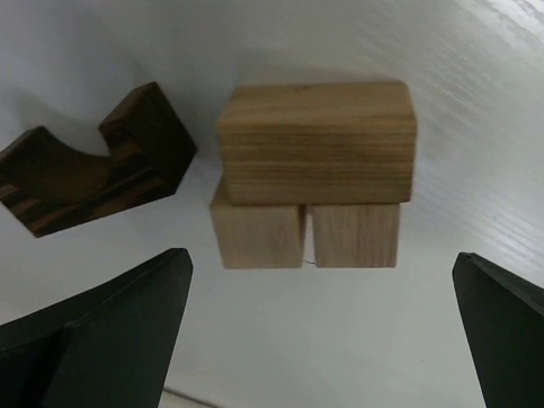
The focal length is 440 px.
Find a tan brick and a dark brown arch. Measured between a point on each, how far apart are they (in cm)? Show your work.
Tan brick: pixel (317, 141), depth ≈ 13.1 cm
Dark brown arch: pixel (82, 160), depth ≈ 16.5 cm
Offset across the image ≈ 8.9 cm
Depth offset = 16.5 − 13.1 = 3.4 cm
Straight-line distance = √(offset across the image² + depth offset²) = √(8.9² + 3.4²) = 9.5 cm
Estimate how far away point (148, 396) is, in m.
0.113
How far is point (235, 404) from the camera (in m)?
0.277
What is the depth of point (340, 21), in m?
0.138
